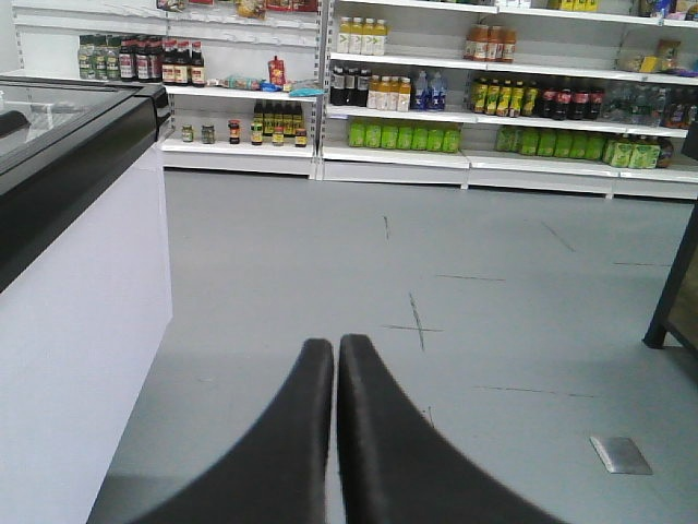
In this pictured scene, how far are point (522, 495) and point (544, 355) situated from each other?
0.608 metres

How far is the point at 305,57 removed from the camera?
3.349 meters

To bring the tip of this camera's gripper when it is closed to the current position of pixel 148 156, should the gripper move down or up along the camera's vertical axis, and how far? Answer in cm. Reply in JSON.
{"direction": "up", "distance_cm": 17.7}

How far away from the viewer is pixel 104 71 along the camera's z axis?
313.5cm

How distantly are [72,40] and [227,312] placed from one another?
234.1 cm

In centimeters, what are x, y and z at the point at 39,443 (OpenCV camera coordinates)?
(-32.1, 22.2, 59.1)

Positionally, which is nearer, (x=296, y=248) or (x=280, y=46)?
(x=296, y=248)

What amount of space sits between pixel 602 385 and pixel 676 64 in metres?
2.654

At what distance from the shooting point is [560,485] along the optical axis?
4.194ft

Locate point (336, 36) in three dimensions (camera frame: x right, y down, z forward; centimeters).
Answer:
(0.4, -121.5, 325.5)

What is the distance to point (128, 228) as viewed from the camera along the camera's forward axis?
88.1 centimetres

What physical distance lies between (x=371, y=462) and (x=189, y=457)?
1.329 m

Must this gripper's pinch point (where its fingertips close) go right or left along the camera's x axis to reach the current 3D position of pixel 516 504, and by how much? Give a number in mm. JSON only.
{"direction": "right", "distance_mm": 21}

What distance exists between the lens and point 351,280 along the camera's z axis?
83.58 inches

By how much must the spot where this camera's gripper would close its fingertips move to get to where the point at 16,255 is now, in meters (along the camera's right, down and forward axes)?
(-0.290, -0.014, 0.374)

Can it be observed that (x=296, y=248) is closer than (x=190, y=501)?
No

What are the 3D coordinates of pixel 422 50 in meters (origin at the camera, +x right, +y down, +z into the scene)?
(0.534, -1.156, 3.333)

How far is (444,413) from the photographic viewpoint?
147.1 centimetres

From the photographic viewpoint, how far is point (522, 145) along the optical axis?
11.272ft

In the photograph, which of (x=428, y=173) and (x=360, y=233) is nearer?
(x=360, y=233)

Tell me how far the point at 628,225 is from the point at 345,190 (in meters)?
1.547

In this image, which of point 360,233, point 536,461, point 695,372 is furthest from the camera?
point 360,233

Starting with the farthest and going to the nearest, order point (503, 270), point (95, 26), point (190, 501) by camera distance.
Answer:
point (95, 26) → point (503, 270) → point (190, 501)

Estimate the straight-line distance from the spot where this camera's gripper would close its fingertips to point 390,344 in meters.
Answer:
1.663

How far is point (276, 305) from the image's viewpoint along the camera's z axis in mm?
1914

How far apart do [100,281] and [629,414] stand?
1450mm

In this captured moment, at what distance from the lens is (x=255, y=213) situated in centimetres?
268.1
